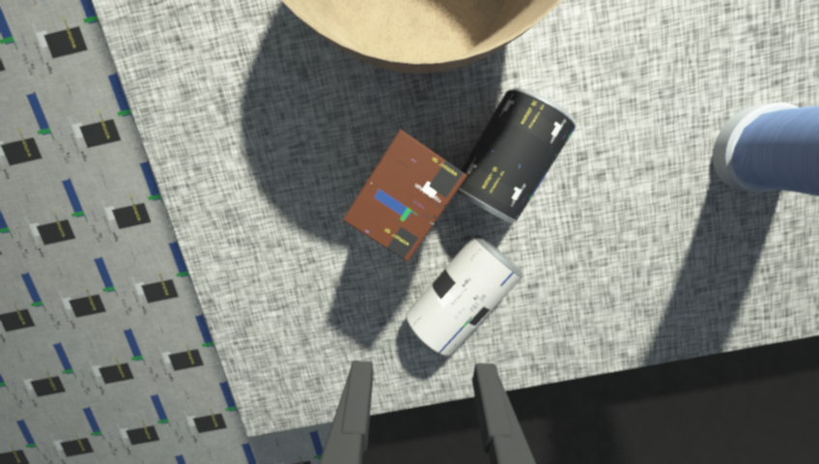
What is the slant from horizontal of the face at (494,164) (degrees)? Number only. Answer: 29
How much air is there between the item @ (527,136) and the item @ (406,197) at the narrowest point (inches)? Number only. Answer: 0.3
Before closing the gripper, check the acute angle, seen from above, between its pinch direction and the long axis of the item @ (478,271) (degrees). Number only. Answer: 53
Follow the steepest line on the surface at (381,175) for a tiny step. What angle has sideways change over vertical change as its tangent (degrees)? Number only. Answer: 90
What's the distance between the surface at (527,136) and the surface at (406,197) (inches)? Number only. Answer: 5.2
